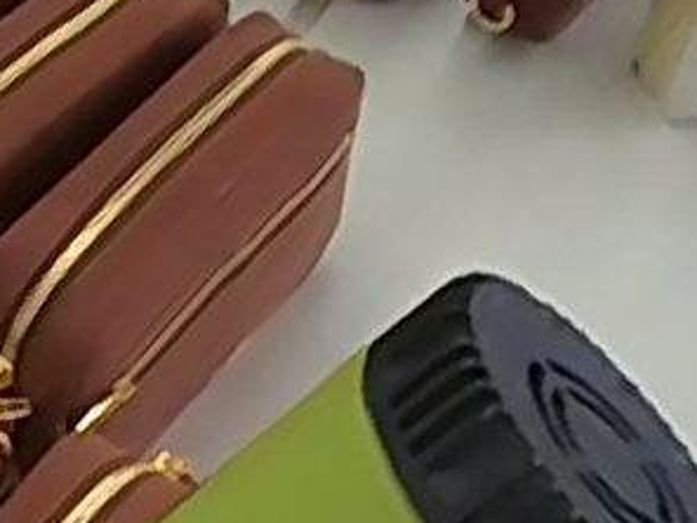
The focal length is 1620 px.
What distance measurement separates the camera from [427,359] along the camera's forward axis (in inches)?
8.99

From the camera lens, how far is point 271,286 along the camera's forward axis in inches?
24.54

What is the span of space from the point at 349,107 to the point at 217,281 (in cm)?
9.5

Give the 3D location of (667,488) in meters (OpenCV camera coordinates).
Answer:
(0.048, 0.035, 0.253)

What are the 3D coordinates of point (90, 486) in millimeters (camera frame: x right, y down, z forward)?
(-78, 69, 490)

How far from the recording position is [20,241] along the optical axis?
21.78 inches

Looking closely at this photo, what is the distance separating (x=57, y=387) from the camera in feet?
1.766

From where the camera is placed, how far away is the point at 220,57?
595mm

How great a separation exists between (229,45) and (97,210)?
0.089m

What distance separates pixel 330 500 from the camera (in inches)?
9.01

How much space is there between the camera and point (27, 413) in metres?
0.534

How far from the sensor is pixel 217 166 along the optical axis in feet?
1.822

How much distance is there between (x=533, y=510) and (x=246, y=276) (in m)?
0.385

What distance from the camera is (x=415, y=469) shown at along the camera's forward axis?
0.222 m

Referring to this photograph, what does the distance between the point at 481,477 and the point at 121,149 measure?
365 mm

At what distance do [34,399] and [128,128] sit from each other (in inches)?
4.03

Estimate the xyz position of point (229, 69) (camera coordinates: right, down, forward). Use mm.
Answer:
(-43, -70, 590)
